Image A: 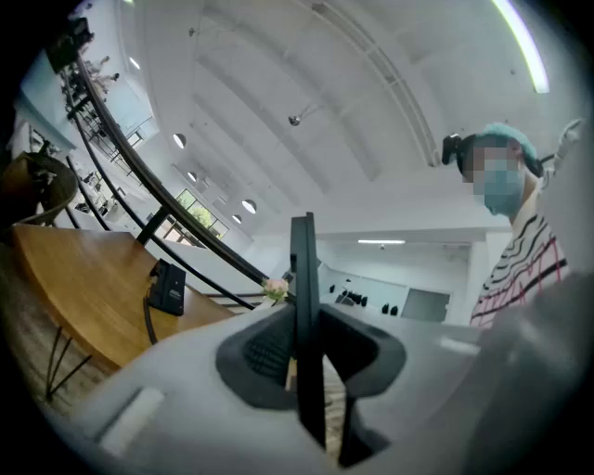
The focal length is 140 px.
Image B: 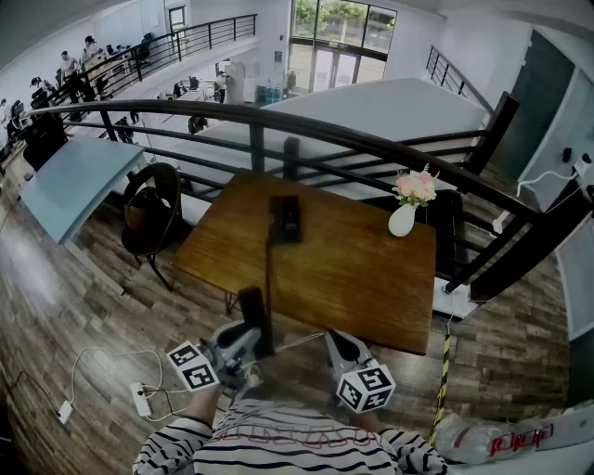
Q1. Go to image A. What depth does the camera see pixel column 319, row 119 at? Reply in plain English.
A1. It's 2.51 meters away.

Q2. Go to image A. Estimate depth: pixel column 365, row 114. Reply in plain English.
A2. Somewhere near 2.02 meters.

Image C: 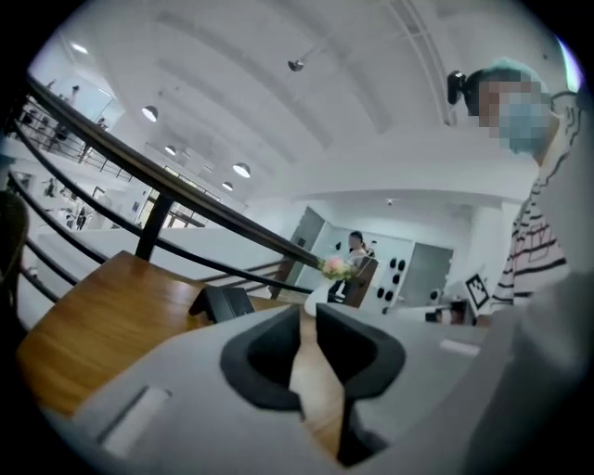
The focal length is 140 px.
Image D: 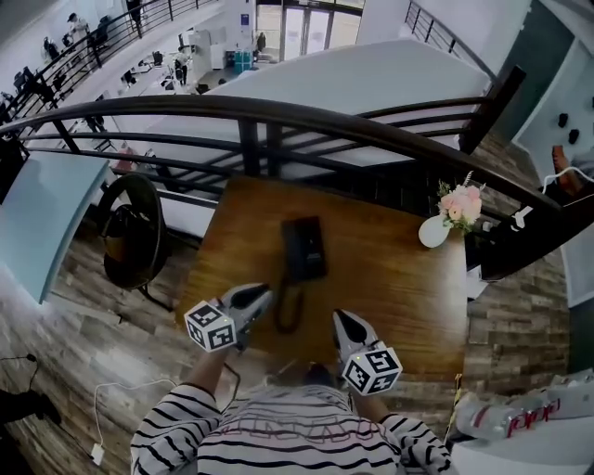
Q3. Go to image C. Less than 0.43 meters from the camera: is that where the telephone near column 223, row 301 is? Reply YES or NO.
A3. YES

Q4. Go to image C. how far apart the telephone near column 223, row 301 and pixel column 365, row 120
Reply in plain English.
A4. About 3.64 meters.

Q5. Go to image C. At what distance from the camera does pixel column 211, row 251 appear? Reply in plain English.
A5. Estimated at 1.77 meters.

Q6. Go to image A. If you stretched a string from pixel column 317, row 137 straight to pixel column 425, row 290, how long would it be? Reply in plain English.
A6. It's about 4.32 meters.

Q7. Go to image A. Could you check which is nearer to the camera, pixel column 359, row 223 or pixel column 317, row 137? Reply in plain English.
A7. Should be pixel column 359, row 223.

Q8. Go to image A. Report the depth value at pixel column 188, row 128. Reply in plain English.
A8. Looks like 3.78 meters.

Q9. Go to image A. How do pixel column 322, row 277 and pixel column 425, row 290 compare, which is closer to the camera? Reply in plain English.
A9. Closer: pixel column 425, row 290

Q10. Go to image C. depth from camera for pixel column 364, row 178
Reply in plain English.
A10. Around 2.24 meters.

